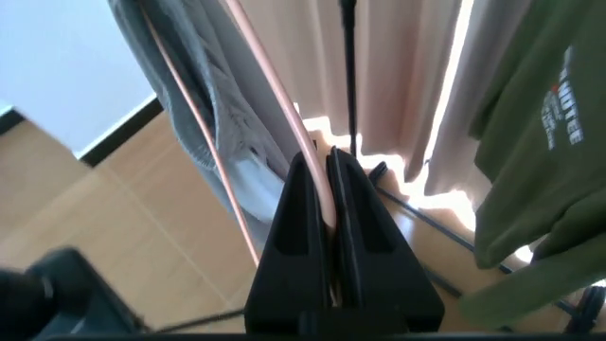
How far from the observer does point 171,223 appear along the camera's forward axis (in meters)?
1.35

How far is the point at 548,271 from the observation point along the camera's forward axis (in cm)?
36.2

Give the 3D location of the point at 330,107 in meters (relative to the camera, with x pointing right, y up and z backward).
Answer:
(0.125, 0.259, -1.244)

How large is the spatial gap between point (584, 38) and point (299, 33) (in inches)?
30.55

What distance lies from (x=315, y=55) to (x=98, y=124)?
117.0 centimetres

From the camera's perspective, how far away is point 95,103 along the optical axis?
147.4 centimetres

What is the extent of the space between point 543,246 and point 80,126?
1.75 meters

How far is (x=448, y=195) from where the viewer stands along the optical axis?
3.750 ft

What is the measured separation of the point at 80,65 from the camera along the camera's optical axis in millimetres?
1359

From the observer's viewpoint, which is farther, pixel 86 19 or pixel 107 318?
pixel 86 19

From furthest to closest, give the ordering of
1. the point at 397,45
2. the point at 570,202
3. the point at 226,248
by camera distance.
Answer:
the point at 226,248 > the point at 397,45 > the point at 570,202

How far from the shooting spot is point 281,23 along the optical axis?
990 millimetres

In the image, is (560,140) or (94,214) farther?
(94,214)

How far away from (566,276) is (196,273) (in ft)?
3.79

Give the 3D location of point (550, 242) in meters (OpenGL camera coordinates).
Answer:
(0.297, -0.083, -0.362)

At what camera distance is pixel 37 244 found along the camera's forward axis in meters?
1.44

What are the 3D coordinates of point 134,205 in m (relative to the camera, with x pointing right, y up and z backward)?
(-0.766, -0.154, -1.434)

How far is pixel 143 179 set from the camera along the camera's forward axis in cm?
149.6

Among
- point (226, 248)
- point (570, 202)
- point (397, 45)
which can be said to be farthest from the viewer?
point (226, 248)

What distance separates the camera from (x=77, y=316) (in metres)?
0.40

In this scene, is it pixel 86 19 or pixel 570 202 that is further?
pixel 86 19

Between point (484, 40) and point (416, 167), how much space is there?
1.892 ft

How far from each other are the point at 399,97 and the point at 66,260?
2.890 feet
